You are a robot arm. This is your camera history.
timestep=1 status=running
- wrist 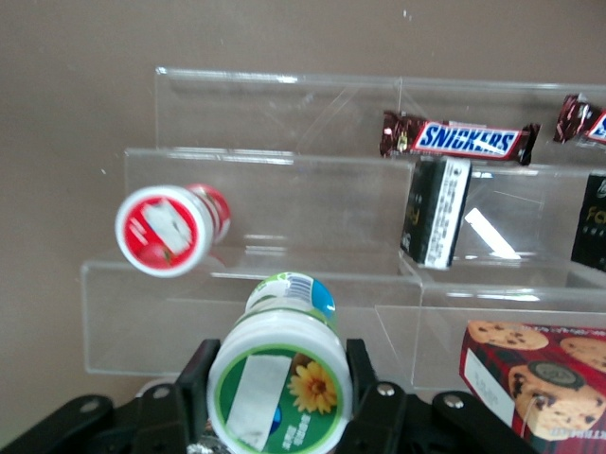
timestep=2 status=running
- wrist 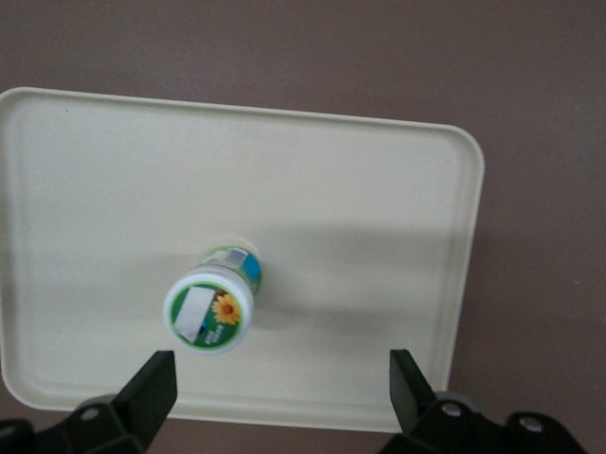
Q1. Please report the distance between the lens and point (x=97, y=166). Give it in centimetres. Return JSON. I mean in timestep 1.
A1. {"result_cm": 38.2}

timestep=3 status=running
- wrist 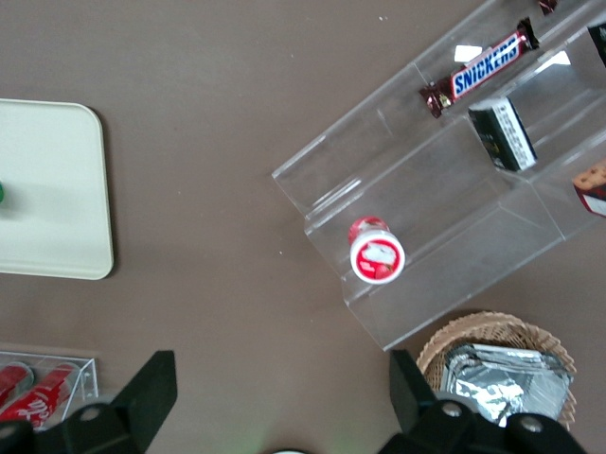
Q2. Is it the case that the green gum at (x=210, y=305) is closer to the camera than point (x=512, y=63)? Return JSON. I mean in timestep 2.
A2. {"result": true}

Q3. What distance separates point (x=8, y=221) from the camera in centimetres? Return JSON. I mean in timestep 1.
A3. {"result_cm": 39.0}

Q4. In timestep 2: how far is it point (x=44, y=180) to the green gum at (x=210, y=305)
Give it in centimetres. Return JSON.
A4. {"result_cm": 18.7}

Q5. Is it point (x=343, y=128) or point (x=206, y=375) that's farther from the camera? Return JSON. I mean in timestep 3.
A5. {"result": "point (x=206, y=375)"}

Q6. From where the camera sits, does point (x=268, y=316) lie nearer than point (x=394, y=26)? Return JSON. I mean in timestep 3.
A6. {"result": false}

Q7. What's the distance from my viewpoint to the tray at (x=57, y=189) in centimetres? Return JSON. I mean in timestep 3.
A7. {"result_cm": 54.8}

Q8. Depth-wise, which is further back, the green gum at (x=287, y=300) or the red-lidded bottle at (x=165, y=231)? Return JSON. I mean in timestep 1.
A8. {"result": "red-lidded bottle"}

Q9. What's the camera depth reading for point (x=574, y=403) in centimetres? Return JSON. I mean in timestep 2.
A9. {"result_cm": 33.6}

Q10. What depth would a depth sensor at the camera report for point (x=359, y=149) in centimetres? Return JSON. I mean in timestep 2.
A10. {"result_cm": 29.1}

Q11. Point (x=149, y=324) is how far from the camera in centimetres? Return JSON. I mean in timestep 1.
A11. {"result_cm": 26.2}

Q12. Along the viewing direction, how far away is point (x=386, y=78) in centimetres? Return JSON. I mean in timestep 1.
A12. {"result_cm": 36.9}

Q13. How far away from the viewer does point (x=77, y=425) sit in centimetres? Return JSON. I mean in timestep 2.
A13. {"result_cm": 9.2}

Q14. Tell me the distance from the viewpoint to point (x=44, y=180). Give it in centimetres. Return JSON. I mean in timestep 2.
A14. {"result_cm": 29.2}

